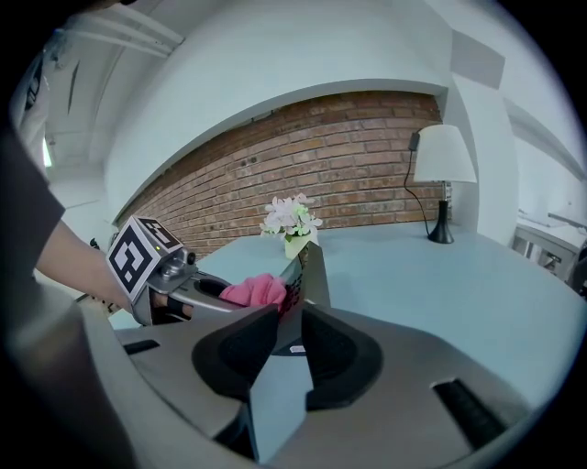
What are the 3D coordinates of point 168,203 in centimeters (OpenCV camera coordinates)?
(-114.0, -25.6, 97.6)

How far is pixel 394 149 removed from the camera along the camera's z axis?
1.647 feet

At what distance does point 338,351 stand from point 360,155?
0.712 metres

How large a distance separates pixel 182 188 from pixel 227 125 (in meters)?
0.634

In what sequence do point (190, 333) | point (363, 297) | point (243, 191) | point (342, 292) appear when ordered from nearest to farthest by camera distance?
1. point (190, 333)
2. point (363, 297)
3. point (342, 292)
4. point (243, 191)

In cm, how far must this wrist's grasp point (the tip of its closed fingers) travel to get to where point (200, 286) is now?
13.1

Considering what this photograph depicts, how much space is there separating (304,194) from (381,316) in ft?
1.976

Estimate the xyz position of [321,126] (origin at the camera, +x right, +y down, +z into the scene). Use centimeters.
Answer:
(12.9, -50.6, 56.2)

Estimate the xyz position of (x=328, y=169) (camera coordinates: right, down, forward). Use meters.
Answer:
(0.163, -0.302, 0.615)

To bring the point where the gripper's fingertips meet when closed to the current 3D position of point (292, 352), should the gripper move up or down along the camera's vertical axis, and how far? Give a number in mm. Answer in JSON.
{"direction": "down", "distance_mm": 93}

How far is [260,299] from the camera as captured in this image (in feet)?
0.480

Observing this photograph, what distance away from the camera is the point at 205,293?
5.38 inches

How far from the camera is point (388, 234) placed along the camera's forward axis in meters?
0.484

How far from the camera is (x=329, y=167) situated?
61.1cm

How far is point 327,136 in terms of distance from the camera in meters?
0.570

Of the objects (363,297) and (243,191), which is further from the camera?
(243,191)

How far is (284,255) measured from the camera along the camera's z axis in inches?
18.51

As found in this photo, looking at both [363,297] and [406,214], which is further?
[406,214]

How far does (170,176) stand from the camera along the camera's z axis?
0.885m

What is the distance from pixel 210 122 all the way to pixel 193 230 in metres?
0.790

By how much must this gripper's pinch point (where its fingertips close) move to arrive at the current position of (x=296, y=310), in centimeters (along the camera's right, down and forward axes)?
(0.9, 2.4, 1.9)

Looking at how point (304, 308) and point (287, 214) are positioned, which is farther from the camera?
point (287, 214)

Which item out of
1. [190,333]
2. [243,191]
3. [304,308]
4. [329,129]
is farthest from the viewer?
[243,191]

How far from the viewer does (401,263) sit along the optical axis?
0.947ft

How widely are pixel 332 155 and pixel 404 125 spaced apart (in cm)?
39.4

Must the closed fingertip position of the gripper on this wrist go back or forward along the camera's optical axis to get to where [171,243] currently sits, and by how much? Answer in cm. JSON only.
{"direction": "forward", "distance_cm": 3.3}

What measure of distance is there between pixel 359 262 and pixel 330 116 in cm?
66.1
